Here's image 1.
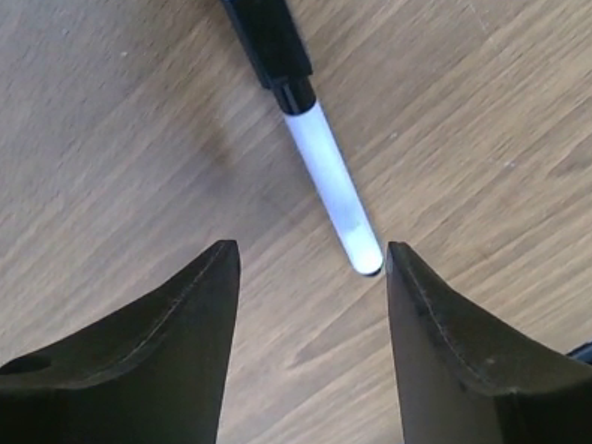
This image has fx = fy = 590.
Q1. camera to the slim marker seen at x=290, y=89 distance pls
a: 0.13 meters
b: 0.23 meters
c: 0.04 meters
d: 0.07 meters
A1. a

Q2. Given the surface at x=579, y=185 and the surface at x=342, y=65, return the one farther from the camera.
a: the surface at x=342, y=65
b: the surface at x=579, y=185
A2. b

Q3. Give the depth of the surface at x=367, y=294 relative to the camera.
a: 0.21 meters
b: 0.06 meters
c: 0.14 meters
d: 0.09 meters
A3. a

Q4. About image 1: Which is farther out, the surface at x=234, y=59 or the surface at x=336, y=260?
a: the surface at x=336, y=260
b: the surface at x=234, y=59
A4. a

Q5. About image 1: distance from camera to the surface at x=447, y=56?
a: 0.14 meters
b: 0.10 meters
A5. a

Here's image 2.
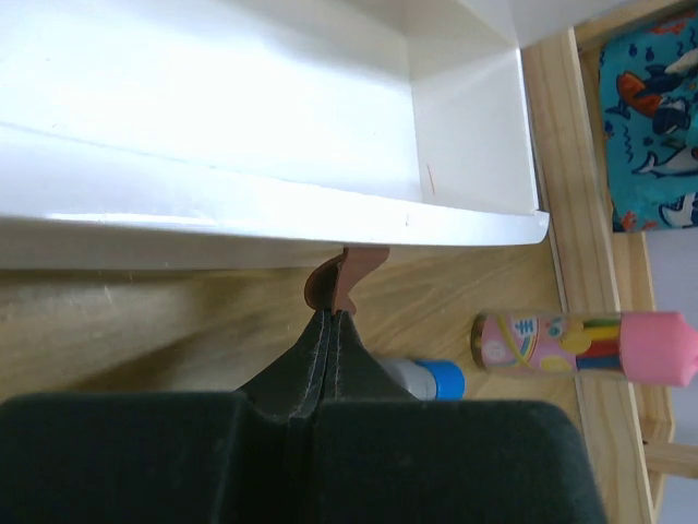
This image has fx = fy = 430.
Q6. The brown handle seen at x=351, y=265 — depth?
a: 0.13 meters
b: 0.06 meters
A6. a

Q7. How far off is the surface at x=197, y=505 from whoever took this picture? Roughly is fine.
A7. 0.03 meters

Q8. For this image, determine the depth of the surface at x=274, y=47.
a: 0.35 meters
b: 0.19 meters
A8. b

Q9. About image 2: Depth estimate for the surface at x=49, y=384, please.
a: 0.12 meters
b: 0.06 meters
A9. a

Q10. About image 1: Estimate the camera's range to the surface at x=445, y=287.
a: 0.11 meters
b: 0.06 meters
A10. a

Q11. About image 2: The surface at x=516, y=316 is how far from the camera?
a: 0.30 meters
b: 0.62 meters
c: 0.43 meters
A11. a

